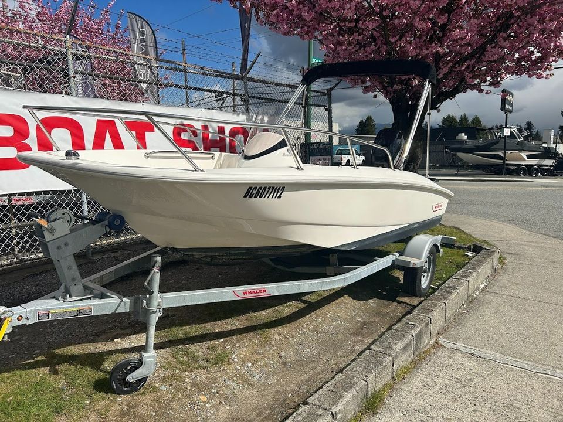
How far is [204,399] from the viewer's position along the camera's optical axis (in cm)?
234

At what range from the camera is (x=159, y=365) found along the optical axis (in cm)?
265

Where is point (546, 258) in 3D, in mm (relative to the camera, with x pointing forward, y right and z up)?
(5574, 3832, -690)

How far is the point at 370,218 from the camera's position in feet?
11.5

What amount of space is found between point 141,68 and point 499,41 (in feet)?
17.9

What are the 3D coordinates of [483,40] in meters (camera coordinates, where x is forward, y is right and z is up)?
(6.02, 3.15, 2.65)

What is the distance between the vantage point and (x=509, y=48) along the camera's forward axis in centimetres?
604

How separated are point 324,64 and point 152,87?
2.71 meters

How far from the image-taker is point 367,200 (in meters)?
3.35

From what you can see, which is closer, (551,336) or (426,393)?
(426,393)

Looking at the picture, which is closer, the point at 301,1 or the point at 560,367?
the point at 560,367

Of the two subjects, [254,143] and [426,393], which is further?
[254,143]

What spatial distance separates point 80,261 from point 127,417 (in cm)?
327

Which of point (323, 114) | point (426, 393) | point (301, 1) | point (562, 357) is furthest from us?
point (323, 114)

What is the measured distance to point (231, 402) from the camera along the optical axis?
2338mm

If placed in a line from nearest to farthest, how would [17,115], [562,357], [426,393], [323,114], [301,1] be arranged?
1. [426,393]
2. [562,357]
3. [17,115]
4. [301,1]
5. [323,114]

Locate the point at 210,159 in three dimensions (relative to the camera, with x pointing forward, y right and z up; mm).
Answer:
(3959, -725, 526)

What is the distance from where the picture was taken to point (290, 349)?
2.98 meters

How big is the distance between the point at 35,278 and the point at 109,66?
332cm

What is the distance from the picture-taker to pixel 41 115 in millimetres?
4578

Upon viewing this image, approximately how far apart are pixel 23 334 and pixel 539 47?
306 inches

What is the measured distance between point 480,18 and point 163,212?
5563 mm

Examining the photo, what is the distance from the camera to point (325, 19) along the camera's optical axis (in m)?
6.10
